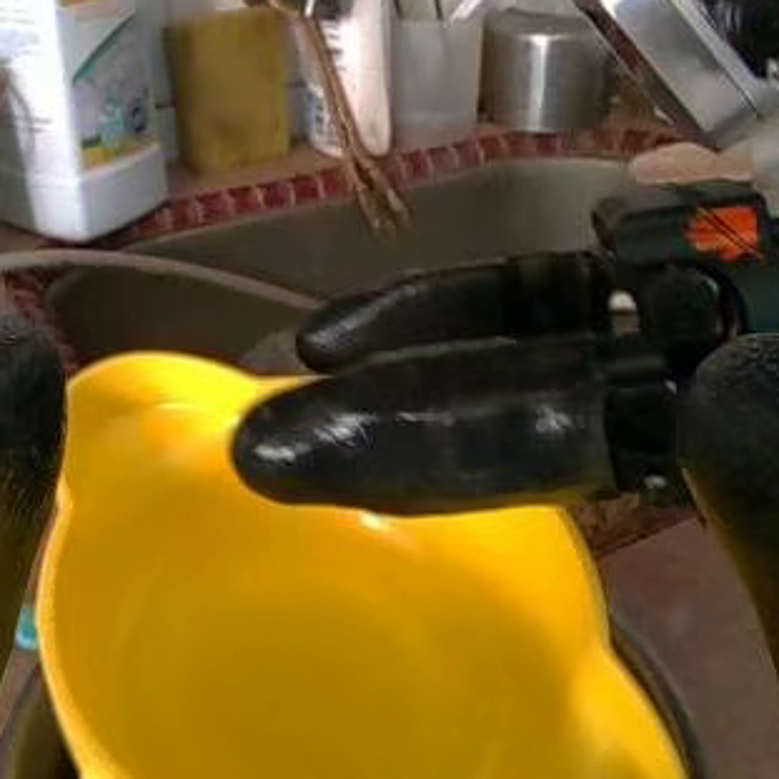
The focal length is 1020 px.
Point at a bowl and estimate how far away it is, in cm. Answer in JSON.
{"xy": [326, 707], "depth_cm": 20.5}
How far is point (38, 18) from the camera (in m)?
0.470
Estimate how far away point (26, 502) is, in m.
0.089
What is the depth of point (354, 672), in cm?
21.1
